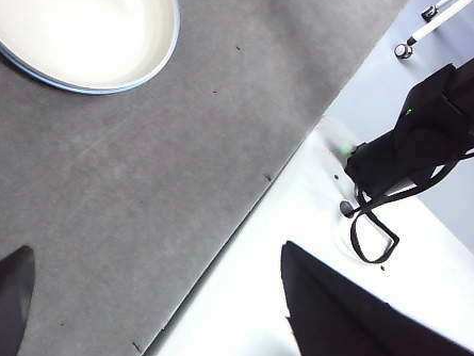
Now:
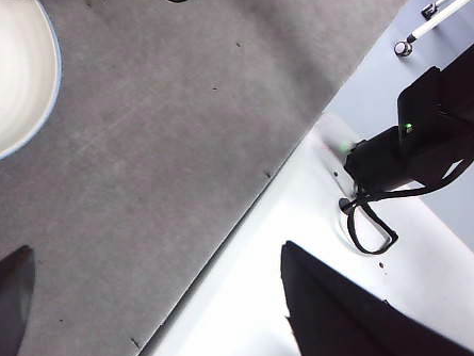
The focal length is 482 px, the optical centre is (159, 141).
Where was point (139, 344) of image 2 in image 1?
[140, 349]
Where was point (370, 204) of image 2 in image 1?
[373, 210]
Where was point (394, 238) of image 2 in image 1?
[396, 240]
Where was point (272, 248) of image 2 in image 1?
[272, 249]
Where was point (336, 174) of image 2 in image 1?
[336, 177]
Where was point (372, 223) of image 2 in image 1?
[374, 227]
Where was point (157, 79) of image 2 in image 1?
[157, 83]
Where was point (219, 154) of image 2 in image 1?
[220, 157]
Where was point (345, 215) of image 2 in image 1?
[348, 222]
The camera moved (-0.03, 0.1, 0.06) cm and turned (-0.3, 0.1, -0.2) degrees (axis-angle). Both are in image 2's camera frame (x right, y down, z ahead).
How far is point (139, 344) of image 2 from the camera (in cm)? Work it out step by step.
In image 1: (140, 349)
Lens distortion: small
Without the rotation = (140, 349) rotated by (0.3, -0.1, 0.2) degrees = (138, 346)
Parallax in y = 346 - 344 = 2 px, too small to triangulate
Estimated depth ≈ 36.4 cm
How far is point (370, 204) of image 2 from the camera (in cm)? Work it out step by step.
In image 1: (373, 210)
Lens distortion: small
Without the rotation = (373, 210) rotated by (0.3, -0.1, 0.2) degrees = (372, 208)
Parallax in y = 208 - 204 = 4 px, too small to triangulate
Estimated depth ≈ 55.3 cm
